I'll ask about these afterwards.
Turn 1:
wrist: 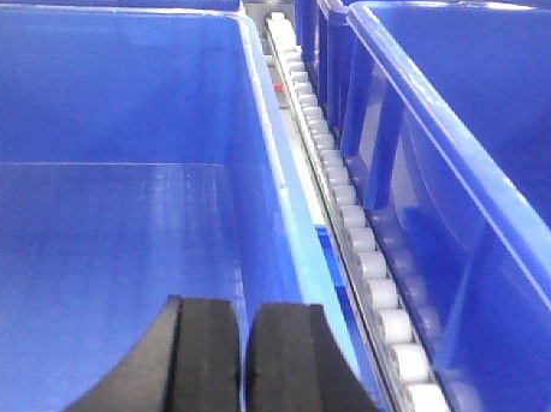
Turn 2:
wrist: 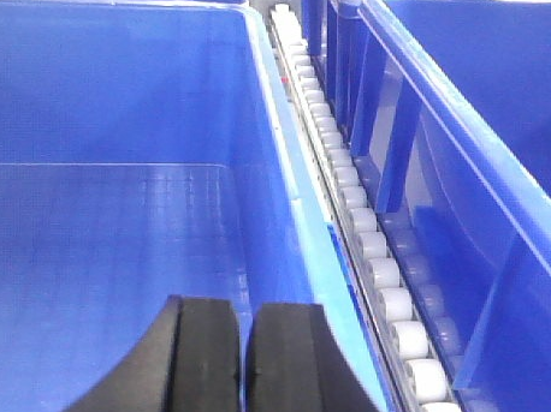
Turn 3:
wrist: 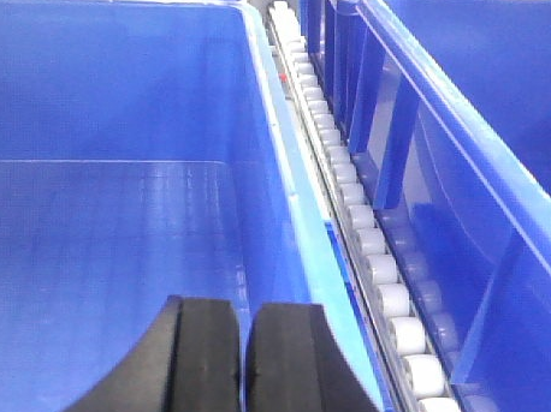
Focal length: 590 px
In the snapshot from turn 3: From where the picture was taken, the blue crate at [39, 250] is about 47.0 cm away.
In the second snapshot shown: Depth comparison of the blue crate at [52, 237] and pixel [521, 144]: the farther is pixel [521, 144].
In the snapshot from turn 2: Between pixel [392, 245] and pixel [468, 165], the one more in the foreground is pixel [468, 165].
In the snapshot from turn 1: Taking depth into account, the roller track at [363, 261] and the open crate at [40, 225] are 29.6 cm apart.
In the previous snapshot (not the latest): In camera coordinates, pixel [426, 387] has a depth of 42.7 cm.
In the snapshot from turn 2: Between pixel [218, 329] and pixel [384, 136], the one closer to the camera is pixel [218, 329].
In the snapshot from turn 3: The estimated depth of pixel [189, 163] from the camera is 58.2 cm.
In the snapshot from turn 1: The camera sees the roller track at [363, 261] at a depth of 55.1 cm.
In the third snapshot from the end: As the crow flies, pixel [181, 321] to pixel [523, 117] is 64.5 cm.
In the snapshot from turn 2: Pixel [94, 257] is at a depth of 47.2 cm.
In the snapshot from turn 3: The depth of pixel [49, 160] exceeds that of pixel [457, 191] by 16.8 cm.
